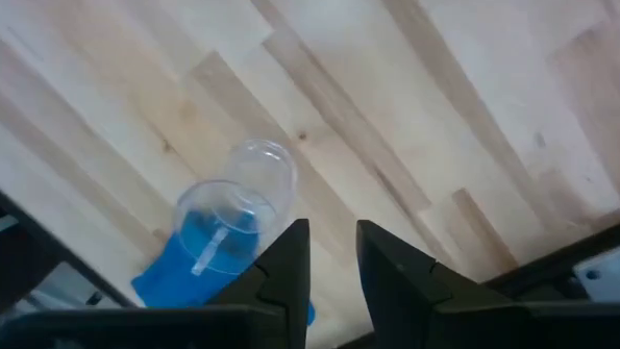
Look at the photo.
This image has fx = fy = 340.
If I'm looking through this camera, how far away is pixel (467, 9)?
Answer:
Close to 21.9cm.
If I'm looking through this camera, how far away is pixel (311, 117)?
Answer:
Close to 26.2cm.
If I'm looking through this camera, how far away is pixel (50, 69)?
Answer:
Close to 27.5cm.
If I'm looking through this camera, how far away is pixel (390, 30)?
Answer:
Close to 23.0cm.
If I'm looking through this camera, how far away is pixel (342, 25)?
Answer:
Close to 23.3cm.
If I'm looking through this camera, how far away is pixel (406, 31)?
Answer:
Close to 22.9cm.
